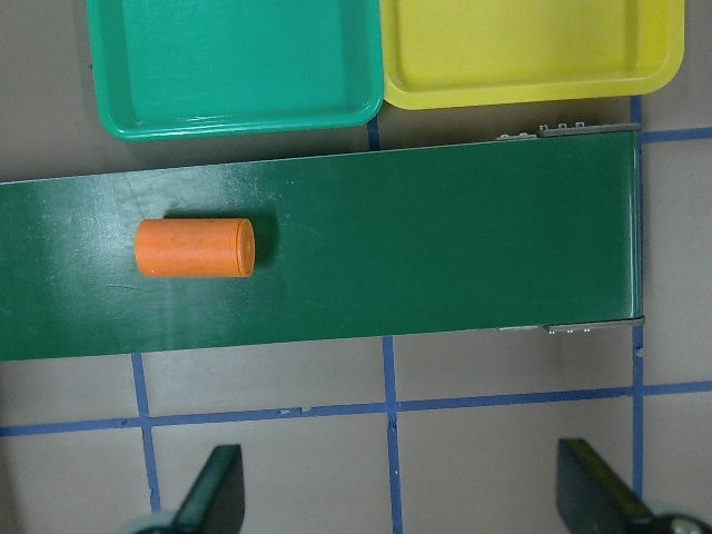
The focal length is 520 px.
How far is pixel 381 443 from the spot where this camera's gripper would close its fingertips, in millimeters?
374

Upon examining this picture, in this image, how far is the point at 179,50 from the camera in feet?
1.522

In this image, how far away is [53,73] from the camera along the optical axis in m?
0.472

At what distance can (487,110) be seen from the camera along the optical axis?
1.533ft

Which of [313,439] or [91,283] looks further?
[313,439]

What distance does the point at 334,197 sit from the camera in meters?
0.415

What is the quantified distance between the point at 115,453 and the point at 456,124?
18.34 inches

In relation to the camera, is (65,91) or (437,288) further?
(65,91)

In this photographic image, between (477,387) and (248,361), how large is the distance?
0.738 feet

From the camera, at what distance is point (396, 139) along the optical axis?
18.62 inches

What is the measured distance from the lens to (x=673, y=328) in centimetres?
49.3

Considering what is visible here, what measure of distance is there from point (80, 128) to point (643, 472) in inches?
25.06

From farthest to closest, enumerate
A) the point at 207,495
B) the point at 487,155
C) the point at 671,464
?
1. the point at 671,464
2. the point at 487,155
3. the point at 207,495

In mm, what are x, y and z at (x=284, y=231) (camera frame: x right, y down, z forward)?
(-60, -29, 421)

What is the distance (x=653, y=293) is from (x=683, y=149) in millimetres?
134

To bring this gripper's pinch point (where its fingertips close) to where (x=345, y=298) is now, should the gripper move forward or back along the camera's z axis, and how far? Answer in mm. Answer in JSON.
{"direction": "forward", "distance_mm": 264}

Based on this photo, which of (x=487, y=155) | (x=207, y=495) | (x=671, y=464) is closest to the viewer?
(x=207, y=495)

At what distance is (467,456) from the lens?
0.515 m

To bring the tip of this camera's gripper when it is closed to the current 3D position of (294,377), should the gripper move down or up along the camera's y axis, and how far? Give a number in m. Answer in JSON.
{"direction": "down", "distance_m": 0.051}

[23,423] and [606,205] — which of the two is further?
[23,423]

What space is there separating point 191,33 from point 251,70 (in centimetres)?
6.2

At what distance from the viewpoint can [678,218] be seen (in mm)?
478

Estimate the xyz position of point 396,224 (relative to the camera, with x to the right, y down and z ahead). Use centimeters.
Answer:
(3.1, -3.5, 41.6)

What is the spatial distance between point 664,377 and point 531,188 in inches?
9.85

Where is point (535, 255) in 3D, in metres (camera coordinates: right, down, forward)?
(0.142, -0.010, 0.415)

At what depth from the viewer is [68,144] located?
0.480 m

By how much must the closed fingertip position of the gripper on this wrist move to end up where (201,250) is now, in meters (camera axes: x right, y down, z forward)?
(-0.131, -0.070, 0.234)
